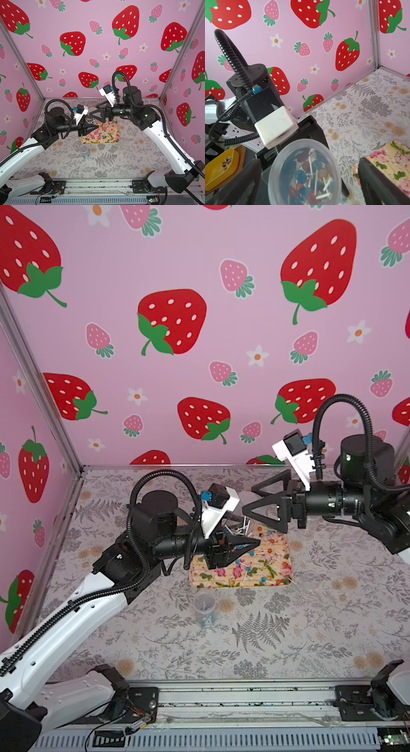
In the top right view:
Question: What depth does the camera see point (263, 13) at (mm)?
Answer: 507 millimetres

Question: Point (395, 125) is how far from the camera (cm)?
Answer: 49.2 centimetres

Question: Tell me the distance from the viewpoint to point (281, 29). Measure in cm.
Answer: 55.7 centimetres

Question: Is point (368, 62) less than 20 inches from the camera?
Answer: no

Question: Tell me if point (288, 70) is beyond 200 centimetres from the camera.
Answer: no

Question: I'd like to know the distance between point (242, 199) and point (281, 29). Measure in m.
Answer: 0.625 metres

